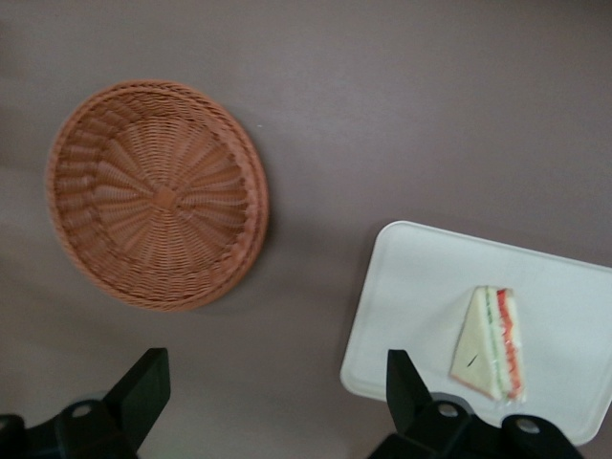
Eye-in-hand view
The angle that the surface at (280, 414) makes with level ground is 0°.
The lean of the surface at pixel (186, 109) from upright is 29°.
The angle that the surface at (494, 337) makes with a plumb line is 43°.
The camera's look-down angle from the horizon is 79°.
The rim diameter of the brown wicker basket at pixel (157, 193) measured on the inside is 27 cm.
